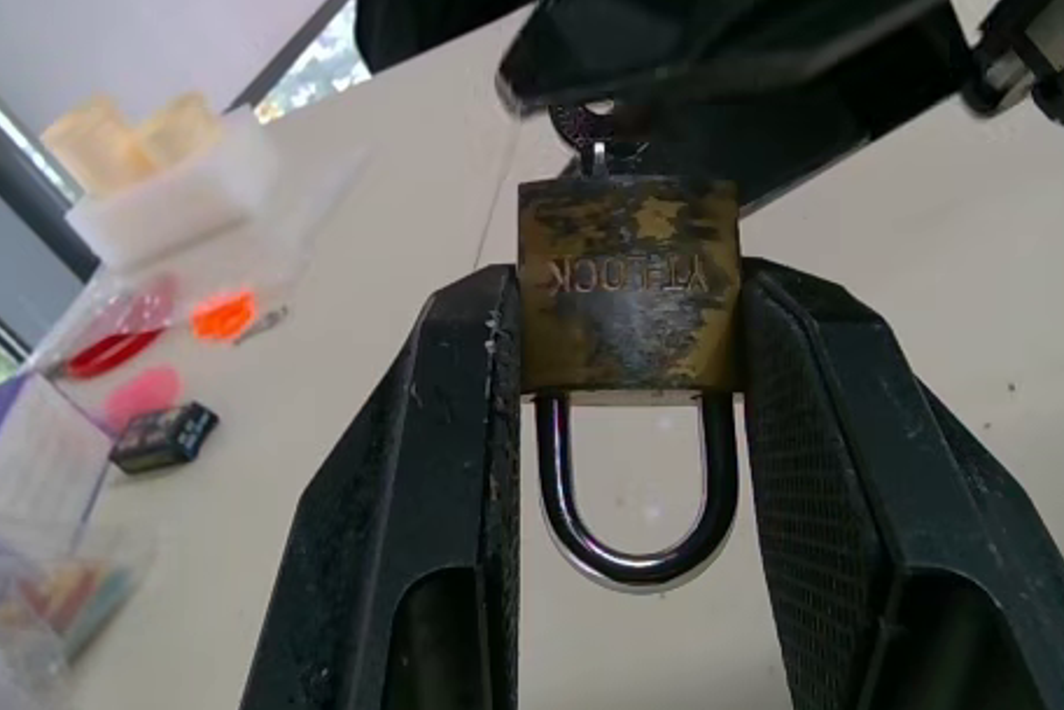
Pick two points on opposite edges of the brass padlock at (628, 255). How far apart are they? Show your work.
True size ≈ 2.2 cm
Edges: (628, 176), (628, 388)
Size in the image = 388 - 176 = 212 px
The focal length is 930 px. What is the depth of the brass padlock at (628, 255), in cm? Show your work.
Distance from the camera = focal length × true size / size in the image = 930 × 2.2 / 212 = 9.7 cm
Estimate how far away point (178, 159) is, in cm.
64.1
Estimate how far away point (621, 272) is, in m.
0.097
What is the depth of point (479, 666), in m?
0.062
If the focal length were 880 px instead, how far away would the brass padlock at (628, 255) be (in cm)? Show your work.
Distance from the camera = focal length × true size / size in the image = 880 × 2.2 / 212 = 9.1 cm
